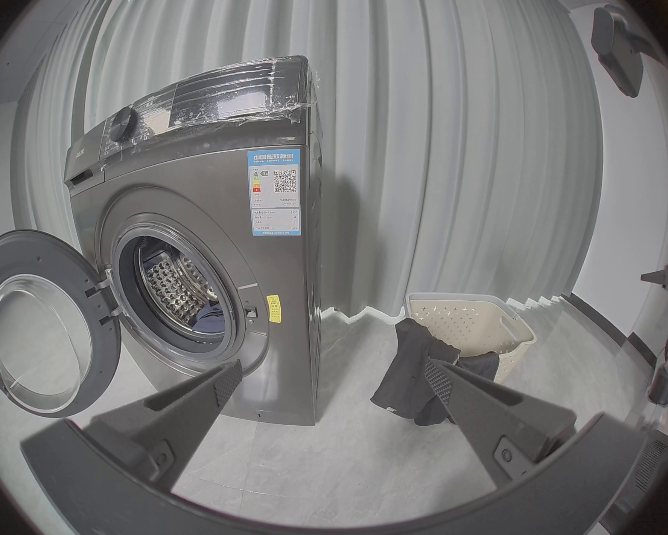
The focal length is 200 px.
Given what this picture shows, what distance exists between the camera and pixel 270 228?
0.825ft

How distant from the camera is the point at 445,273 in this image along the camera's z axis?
992mm

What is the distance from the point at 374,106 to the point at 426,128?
0.735 ft

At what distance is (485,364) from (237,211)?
61.3cm

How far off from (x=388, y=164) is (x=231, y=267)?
2.555 ft

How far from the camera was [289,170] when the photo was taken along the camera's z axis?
8.71 inches

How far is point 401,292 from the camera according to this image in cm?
96.7

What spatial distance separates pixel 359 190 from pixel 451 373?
2.491 ft

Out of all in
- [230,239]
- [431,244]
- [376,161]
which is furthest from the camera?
[431,244]

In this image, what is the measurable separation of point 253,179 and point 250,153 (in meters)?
0.03

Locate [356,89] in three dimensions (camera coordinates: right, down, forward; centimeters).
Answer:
(9.2, -69.0, 58.9)

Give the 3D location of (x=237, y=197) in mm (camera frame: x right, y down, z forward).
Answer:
(-127, -93, 232)

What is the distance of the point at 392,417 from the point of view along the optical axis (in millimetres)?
544

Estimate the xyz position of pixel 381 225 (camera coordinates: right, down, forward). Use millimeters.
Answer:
(223, -200, 902)

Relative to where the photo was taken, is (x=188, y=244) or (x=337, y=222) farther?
(x=337, y=222)

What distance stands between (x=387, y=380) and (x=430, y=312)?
28.9cm

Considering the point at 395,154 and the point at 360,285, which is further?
the point at 360,285

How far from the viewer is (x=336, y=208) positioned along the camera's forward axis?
2.765 ft

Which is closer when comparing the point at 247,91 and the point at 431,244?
the point at 247,91

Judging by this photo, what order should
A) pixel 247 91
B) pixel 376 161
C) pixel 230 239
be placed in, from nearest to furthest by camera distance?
1. pixel 247 91
2. pixel 230 239
3. pixel 376 161

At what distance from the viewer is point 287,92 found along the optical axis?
0.17 meters

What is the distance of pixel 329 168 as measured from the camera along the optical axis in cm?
75.5

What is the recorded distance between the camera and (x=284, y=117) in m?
0.19
